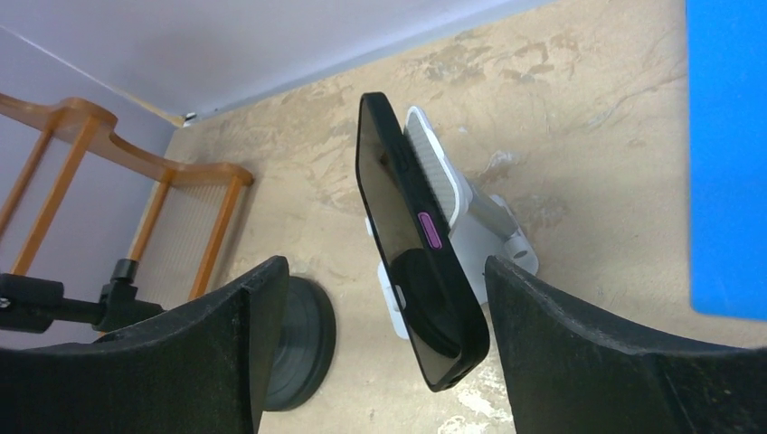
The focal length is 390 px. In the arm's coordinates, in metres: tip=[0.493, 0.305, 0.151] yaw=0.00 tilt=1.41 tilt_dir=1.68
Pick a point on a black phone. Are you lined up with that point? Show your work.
Black phone: at (411, 236)
Going straight down, the gripper lands at: (421, 282)
Offset right in the image ~ -0.001 m
Offset up in the image ~ 0.020 m
Image right, in the arm's axes = (cos(yaw), sin(yaw)) = (cos(0.00), sin(0.00)) = (1.000, 0.000)
Image up, in the arm's axes = (-sin(yaw), cos(yaw)) = (0.000, 1.000)
Move = offset right * image right + offset up * image up = -0.001 * (1.000, 0.000) + 0.020 * (0.000, 1.000) = (-0.001, 0.020) m
Goal = tip + move = (0.493, 0.305) + (-0.001, 0.020) = (0.492, 0.325) m
Distance to move = sqrt((-0.001)**2 + 0.020**2) = 0.02002 m
Lined up (within 0.02 m)? 0.02002 >= 0.02, so no
